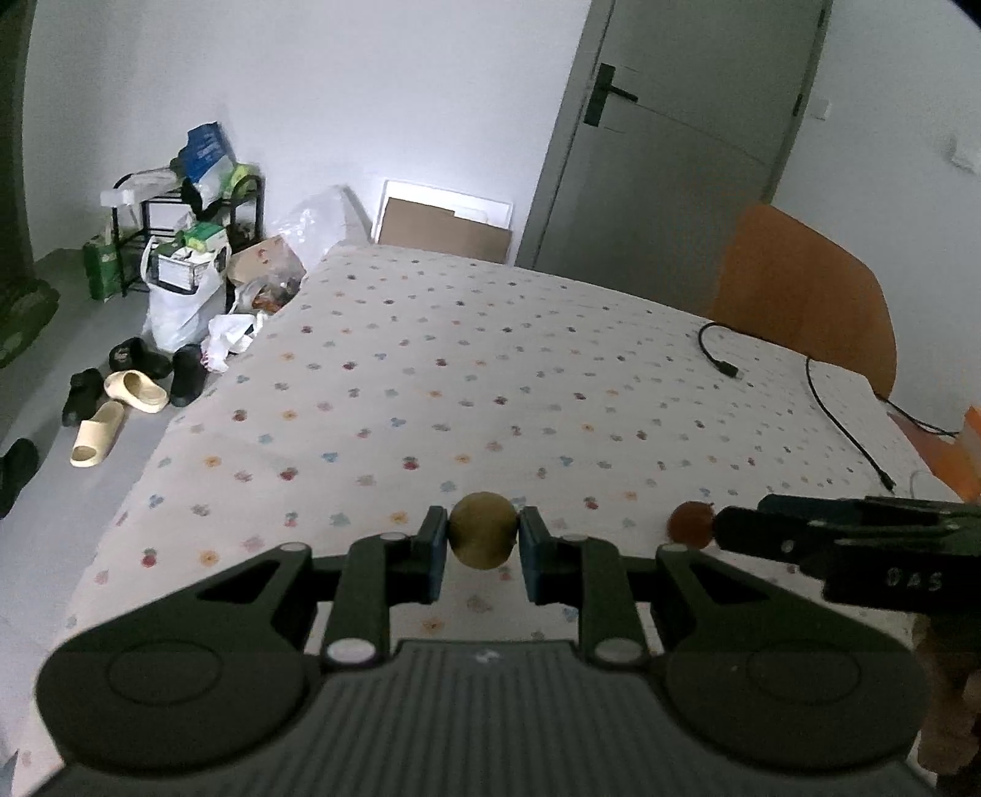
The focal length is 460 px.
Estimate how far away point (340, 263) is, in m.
0.354
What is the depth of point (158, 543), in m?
0.139
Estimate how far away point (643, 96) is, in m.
1.199
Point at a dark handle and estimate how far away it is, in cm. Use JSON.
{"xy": [604, 87], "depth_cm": 119.1}
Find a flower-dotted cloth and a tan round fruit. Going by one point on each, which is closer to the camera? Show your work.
Flower-dotted cloth: pixel (414, 380), depth: about 25.6 cm
Tan round fruit: pixel (482, 532), depth: about 14.2 cm
Depths: 14.2 < 25.6
Closer: tan round fruit
